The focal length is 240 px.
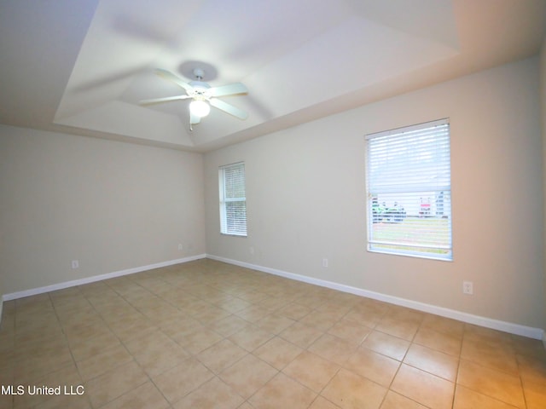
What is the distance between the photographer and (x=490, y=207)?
7.04 ft

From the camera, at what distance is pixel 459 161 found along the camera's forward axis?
2.27m

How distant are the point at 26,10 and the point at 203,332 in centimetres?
264

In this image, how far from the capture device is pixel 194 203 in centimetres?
523

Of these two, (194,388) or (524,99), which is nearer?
(194,388)

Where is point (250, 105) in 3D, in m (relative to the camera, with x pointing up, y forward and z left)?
(1.37, 3.26, 0.31)

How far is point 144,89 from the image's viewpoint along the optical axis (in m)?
3.11

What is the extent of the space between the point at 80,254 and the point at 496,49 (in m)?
5.54

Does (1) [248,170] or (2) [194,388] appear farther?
(1) [248,170]

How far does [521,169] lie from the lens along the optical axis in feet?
6.59

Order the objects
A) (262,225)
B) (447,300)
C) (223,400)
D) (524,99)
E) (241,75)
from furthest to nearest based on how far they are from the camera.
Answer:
(262,225) > (241,75) > (447,300) > (524,99) > (223,400)

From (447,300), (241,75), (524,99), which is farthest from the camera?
(241,75)

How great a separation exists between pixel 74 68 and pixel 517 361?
13.7 ft

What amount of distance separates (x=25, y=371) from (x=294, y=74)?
11.5ft

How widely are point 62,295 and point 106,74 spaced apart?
9.88ft

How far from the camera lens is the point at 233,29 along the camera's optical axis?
2055 mm

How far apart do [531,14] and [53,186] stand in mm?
5429

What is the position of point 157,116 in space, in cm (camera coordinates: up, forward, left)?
(148, 397, 194)

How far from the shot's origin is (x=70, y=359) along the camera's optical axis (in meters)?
1.91

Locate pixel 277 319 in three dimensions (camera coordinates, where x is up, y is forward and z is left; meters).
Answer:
(-1.20, 2.48, -0.05)

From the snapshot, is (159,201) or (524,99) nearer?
(524,99)

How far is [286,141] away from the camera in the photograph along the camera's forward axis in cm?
370

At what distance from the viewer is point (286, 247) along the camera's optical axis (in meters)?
3.78
